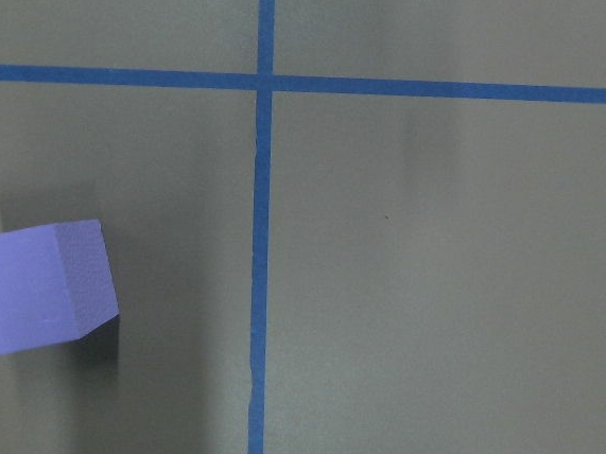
Q1. I need to know which is nearer the camera, the purple block at pixel column 42, row 286 or pixel column 400, row 81.
A1. The purple block at pixel column 42, row 286

Q2. Kindly provide the distance between pixel column 24, row 327 and the purple block at pixel column 42, row 286. In cm, please. Roughly is fine.
A2. 2 cm

Q3. For pixel column 24, row 327 and pixel column 454, row 264, whose distance to the camera is larger?
A3. Pixel column 454, row 264

Q4. Under 18 cm from the camera, pixel column 30, row 152? Yes or no?
A4. No

Q5. How far is pixel column 30, row 152 located from pixel column 359, row 202 in cm? Roughly is fine.
A5. 21 cm

Q6. Find the distance between pixel column 255, row 236 and the camera. In cm, please. Roughly is fine.
A6. 32 cm

Q7. Tell me the distance from the camera to pixel column 359, row 202. In cm, please. Roughly is fine.
A7. 32 cm

